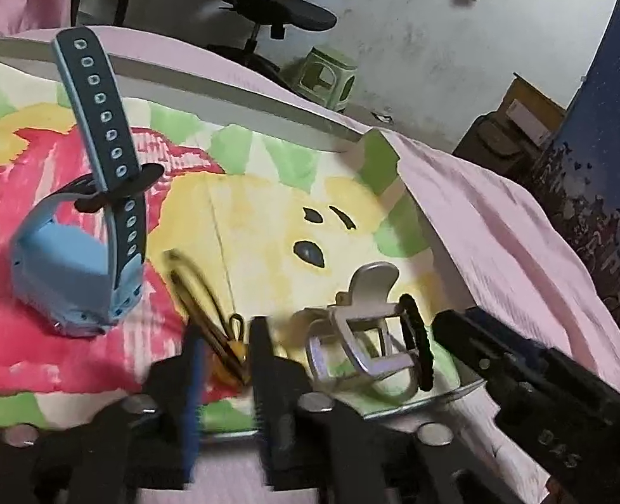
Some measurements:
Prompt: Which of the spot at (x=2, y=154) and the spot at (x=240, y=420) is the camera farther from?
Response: The spot at (x=2, y=154)

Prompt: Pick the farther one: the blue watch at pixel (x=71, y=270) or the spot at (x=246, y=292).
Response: The spot at (x=246, y=292)

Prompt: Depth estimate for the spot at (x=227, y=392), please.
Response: 6.1 inches

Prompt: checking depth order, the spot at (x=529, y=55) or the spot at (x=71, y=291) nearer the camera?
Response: The spot at (x=71, y=291)

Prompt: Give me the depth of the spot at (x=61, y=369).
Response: 5.0 inches

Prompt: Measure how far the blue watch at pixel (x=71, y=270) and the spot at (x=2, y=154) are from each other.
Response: 4.4 inches

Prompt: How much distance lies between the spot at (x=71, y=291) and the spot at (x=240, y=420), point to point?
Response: 3.4 inches

